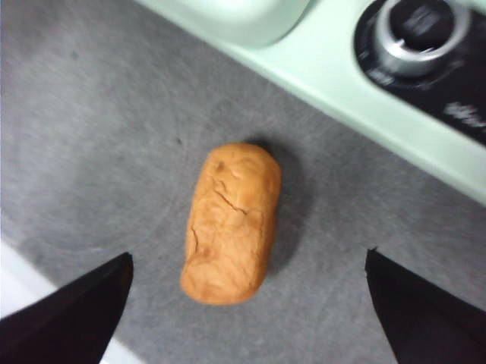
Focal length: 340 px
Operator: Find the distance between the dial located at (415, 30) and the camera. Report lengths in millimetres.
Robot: It's about 137 mm away.
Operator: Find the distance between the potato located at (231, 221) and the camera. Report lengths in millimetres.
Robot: Its depth is about 177 mm.
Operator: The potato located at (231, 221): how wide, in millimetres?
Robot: Just about 48 mm.
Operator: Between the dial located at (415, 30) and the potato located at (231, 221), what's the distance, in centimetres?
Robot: 11.8 cm or so.
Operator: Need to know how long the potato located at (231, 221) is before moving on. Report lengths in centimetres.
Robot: It measures roughly 8.9 cm.
